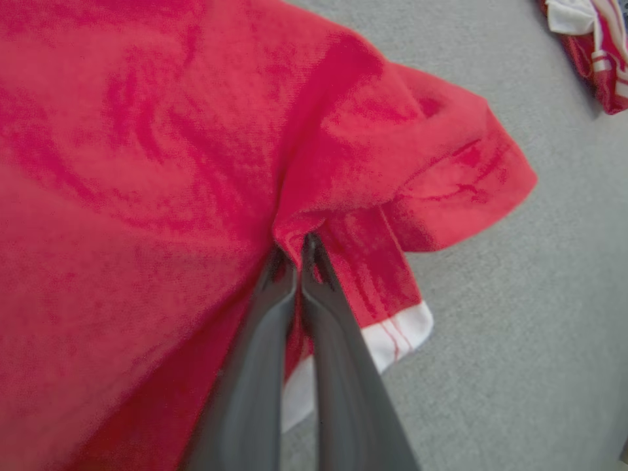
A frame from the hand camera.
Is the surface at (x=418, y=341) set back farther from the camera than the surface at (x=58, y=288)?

yep

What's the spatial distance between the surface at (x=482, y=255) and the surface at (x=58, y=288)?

16.3 centimetres

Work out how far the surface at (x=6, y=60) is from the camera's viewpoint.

7.9 centimetres

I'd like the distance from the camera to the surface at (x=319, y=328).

7.4 centimetres

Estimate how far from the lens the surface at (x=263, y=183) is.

10.6 centimetres

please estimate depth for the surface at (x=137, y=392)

8.4 centimetres

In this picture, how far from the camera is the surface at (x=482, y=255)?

15.3 centimetres

